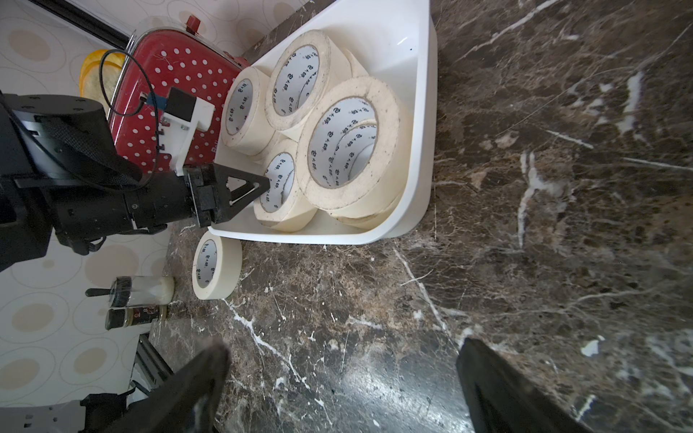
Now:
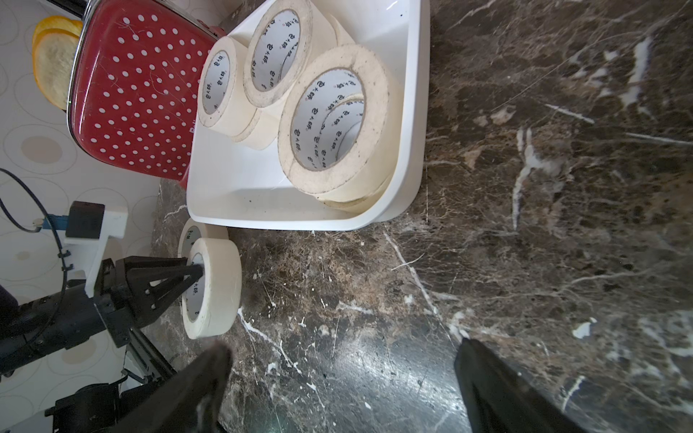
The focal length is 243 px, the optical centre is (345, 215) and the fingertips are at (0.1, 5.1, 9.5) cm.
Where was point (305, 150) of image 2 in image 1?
[320, 169]
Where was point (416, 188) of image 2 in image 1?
[425, 206]
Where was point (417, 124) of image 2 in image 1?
[425, 146]
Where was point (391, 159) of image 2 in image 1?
[401, 179]
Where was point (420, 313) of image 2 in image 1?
[429, 328]
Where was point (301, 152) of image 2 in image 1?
[317, 171]
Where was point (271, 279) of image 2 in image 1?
[282, 293]
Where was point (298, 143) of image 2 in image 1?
[314, 163]
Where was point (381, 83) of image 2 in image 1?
[393, 111]
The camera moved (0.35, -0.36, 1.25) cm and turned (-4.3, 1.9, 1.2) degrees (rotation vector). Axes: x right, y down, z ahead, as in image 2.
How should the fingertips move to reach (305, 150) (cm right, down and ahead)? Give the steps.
In image 1: (320, 169)
Lens distortion: small
Without the rotation = (320, 169) rotated by (4.3, -1.9, -1.2) degrees = (310, 150)
Parallax in x = 310 - 305 = 5 px, too small to triangulate
Depth by eye ≈ 23.3 cm
Right of the camera ≈ -3.9 cm
Down from the camera ≈ -5.8 cm
Offset = (right, down, depth) - fingertips = (-3.9, -5.8, 23.3) - (0.1, 5.1, 9.5) = (-4.0, -10.9, 13.8) cm
Between the fingers? no
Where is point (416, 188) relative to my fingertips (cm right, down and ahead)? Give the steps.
In image 1: (425, 206)
Lens distortion: small
Without the rotation = (425, 206) rotated by (4.3, -1.9, -1.2) degrees = (416, 186)
Parallax in y = 186 - 188 = -2 px, too small to triangulate
Depth by eye ≈ 19.8 cm
Right of the camera ≈ 5.8 cm
Down from the camera ≈ -2.0 cm
Offset = (right, down, depth) - fingertips = (5.8, -2.0, 19.8) - (0.1, 5.1, 9.5) = (5.7, -7.1, 10.3) cm
Between the fingers? no
